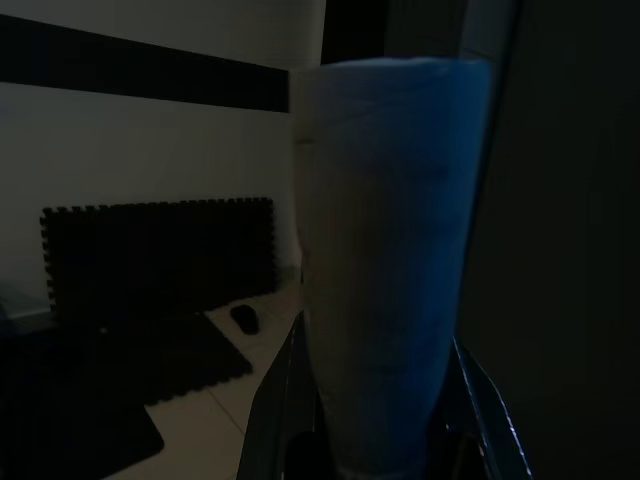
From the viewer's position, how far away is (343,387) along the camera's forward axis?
65 mm

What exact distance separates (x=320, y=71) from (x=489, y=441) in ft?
0.21

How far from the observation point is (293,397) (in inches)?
2.74

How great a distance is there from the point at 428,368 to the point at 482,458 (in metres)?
0.02

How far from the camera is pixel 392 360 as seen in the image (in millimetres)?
61

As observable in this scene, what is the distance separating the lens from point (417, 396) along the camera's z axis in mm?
65

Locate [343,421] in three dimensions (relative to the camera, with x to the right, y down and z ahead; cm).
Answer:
(0.3, 3.0, 6.7)

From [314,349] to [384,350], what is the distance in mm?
13

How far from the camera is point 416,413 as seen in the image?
2.58 inches

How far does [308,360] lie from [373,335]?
0.02 m

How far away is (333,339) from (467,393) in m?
0.03

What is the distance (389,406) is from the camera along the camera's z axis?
64mm

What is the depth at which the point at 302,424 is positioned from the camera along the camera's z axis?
65mm

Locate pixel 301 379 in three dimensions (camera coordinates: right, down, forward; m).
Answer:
(-0.004, 0.025, 0.073)

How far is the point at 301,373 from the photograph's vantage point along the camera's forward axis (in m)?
0.07

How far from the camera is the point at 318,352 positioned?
0.07 metres

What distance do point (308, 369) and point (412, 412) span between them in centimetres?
2.0

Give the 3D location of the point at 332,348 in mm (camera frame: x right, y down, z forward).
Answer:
(2, 17, 64)
